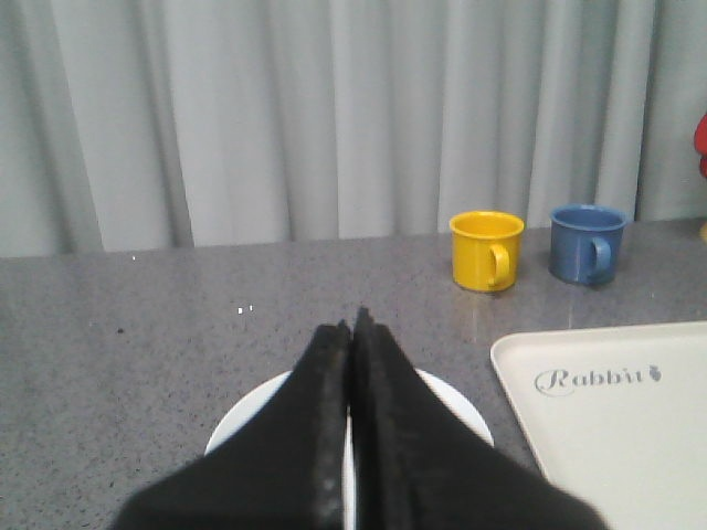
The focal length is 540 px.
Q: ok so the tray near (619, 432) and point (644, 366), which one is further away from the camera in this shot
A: point (644, 366)
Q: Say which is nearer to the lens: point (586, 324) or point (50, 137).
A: point (586, 324)
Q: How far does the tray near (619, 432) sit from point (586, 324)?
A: about 15.3 centimetres
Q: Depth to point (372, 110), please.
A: about 69.5 centimetres
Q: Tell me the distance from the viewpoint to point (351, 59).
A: about 66.7 centimetres
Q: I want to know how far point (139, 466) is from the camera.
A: about 37.8 centimetres
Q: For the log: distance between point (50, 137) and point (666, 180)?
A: about 82.1 centimetres
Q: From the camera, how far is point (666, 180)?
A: about 74.6 centimetres
